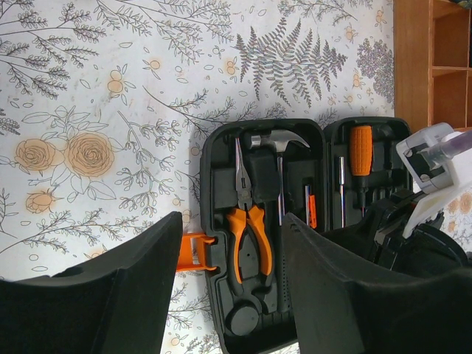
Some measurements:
Operator: If the robot finishes with the hammer at (x=279, y=140) and moves on to the screwdriver at (x=360, y=149), is its sideways motion in the image to the right or left?
Robot: right
Operator: In a top-bottom mirrored copy of this photo, which side shows the screwdriver at (x=360, y=149), left or right?
Robot: right
